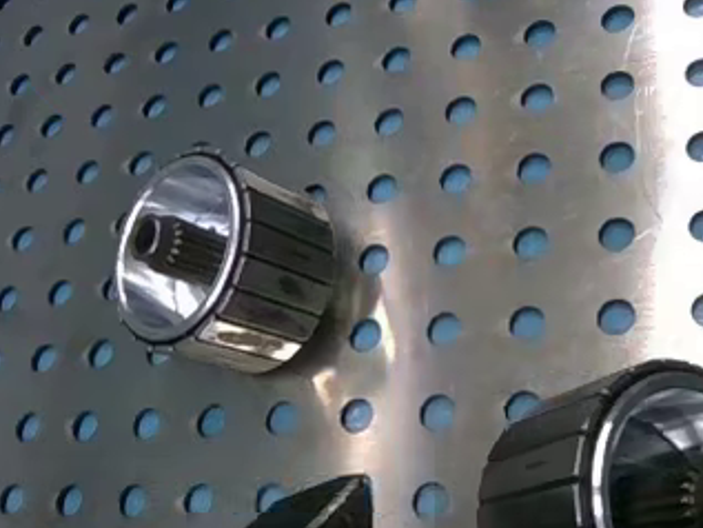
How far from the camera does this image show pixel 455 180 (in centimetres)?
17.4

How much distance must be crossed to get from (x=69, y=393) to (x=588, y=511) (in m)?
0.14

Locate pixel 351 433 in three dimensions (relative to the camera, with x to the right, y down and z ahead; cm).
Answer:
(0.0, 3.1, 16.0)

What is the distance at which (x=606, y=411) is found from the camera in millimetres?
101

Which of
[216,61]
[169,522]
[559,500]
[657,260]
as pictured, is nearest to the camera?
[559,500]

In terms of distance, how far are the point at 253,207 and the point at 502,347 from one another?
5.0 centimetres

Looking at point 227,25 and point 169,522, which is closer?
point 169,522

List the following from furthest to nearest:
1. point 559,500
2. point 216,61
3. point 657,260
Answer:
point 216,61 → point 657,260 → point 559,500

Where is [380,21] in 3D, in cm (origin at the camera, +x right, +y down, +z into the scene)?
(0.7, -5.3, 19.9)

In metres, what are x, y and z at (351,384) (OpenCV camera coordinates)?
(0.000, 0.023, 0.164)

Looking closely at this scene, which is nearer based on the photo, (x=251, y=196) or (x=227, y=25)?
(x=251, y=196)

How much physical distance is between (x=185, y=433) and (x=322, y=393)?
3.2 cm

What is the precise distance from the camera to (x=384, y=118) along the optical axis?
0.19m

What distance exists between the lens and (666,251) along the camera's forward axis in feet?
0.47

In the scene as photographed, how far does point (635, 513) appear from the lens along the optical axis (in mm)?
105

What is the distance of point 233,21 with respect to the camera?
22.3cm

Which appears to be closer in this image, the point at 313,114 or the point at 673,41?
the point at 673,41

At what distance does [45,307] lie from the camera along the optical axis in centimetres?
21.5

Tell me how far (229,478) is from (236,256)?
1.75 inches

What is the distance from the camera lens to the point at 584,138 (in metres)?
0.16

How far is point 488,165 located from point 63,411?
106 mm

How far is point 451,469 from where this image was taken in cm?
14.7
